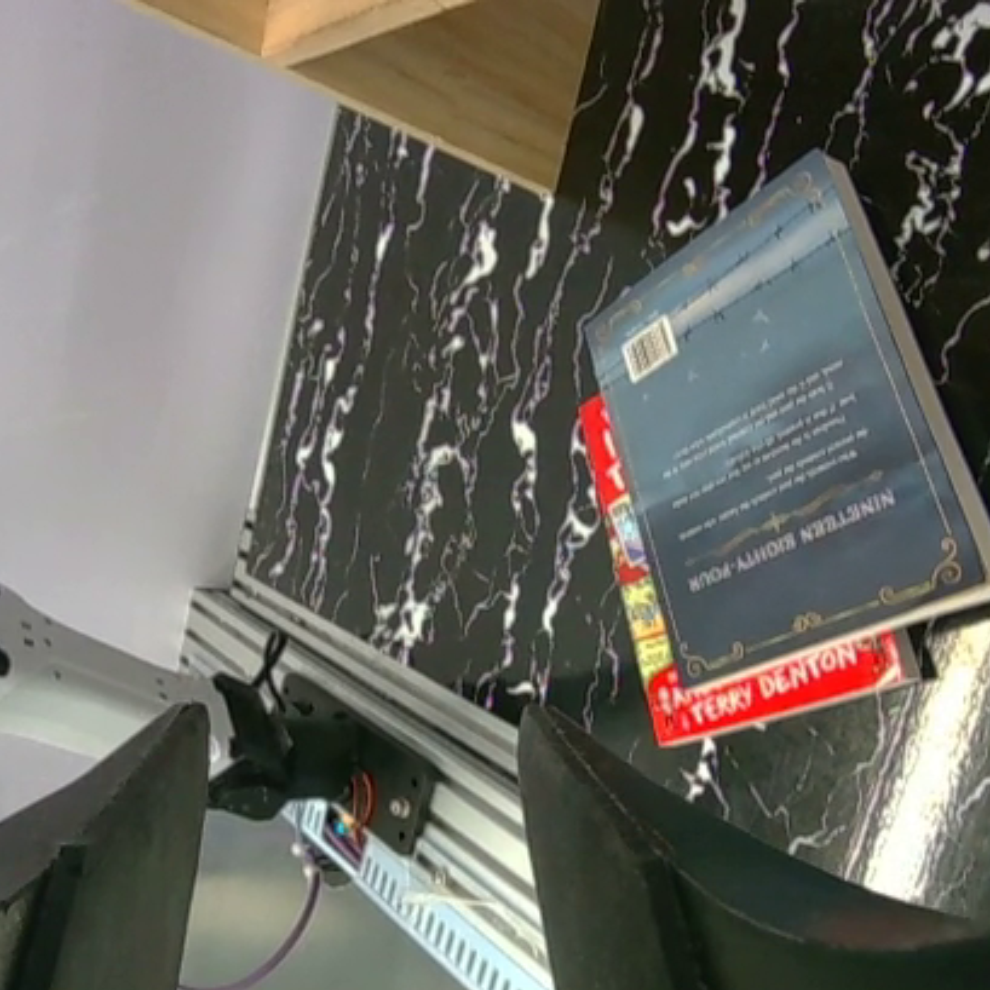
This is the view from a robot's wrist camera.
If the robot must leave behind whichever item appears nearer the bottom of the photo, which of the dark blue book at x=807, y=502 or the red book at x=829, y=676 does it take? Answer: The dark blue book.
When the gripper slides sideways to push the red book at x=829, y=676, which side of the gripper trails, left or right, from the camera's view? Answer: Left.
In a NumPy image array indexed as img[row, col] with row 0 at the top, is the row index of the red book at x=829, y=676 smaller than that of the dark blue book at x=807, y=502? Answer: No.
